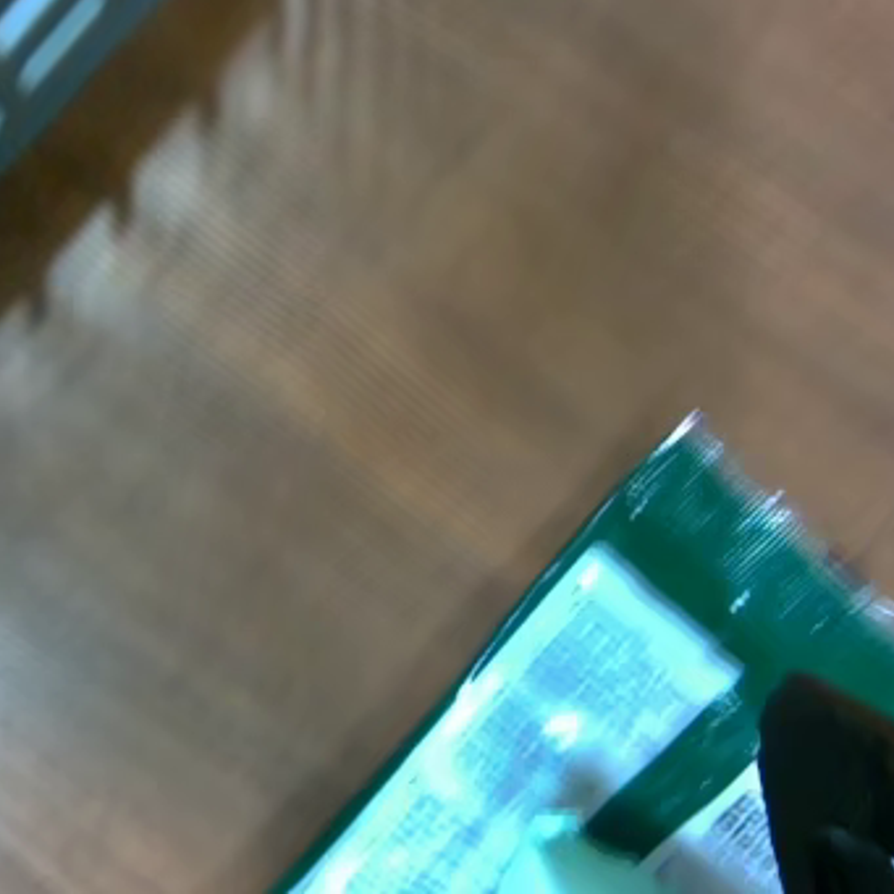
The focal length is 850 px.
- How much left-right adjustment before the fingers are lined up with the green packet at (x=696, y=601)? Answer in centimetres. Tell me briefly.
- Estimate: 10.2 centimeters to the right.
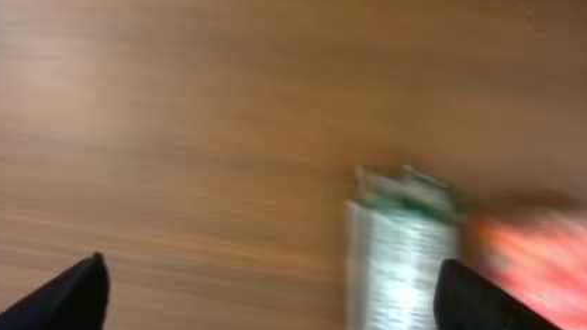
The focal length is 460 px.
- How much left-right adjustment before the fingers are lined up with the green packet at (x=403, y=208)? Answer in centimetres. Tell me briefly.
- Estimate: 5.8 centimeters to the right.
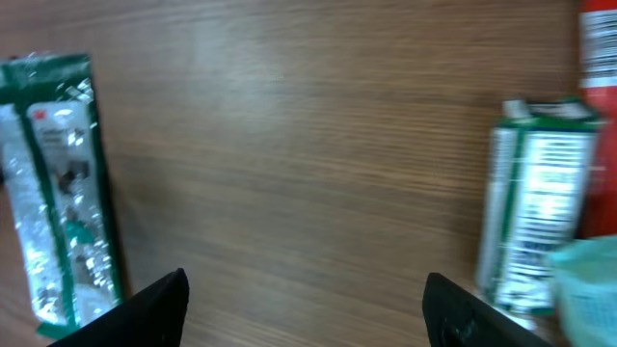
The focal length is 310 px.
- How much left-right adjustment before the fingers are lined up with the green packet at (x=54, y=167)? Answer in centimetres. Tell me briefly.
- Estimate: 23.4 centimeters to the left.
